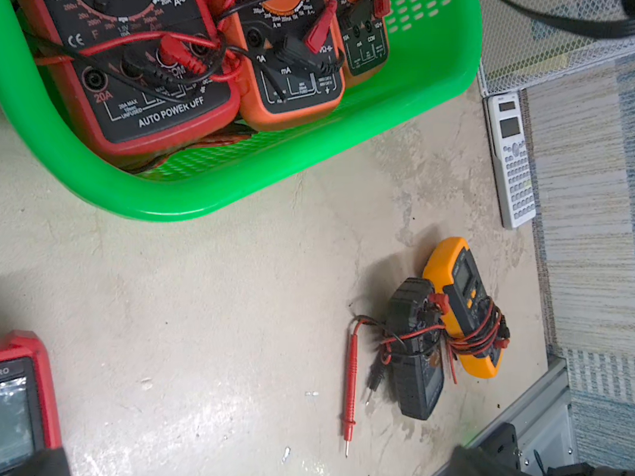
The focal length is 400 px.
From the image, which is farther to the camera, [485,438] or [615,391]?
[615,391]

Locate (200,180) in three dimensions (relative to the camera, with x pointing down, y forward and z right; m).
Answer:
(-0.025, 0.181, -0.055)

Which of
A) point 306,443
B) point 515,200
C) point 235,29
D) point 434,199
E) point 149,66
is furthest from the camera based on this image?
point 515,200

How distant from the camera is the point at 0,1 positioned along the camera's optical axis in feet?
0.421

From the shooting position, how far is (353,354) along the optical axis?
0.373 m

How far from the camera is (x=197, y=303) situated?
276 millimetres

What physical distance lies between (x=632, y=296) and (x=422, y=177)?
0.393 m

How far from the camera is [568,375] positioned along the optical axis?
71.0cm

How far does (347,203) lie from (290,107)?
0.526 ft

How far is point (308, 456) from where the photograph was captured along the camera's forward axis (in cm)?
33.9

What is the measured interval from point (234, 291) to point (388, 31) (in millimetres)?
267

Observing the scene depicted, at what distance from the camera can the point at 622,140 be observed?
2.040 ft

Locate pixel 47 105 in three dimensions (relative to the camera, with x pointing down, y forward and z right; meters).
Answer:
(-0.048, 0.139, -0.103)

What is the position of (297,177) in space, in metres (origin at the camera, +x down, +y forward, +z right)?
(-0.049, 0.345, -0.020)

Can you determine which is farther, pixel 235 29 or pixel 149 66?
pixel 235 29

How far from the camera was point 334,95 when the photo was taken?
0.258 metres

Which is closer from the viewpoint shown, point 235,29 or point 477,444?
point 235,29

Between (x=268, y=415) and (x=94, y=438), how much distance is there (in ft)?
0.431

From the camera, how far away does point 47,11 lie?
6.43 inches

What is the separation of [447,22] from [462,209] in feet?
0.740

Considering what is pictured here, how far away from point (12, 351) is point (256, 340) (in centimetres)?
17.3

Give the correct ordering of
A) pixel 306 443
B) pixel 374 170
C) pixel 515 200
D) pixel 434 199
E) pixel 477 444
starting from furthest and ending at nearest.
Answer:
pixel 515 200 → pixel 477 444 → pixel 434 199 → pixel 374 170 → pixel 306 443

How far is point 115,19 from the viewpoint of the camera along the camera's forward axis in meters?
0.178
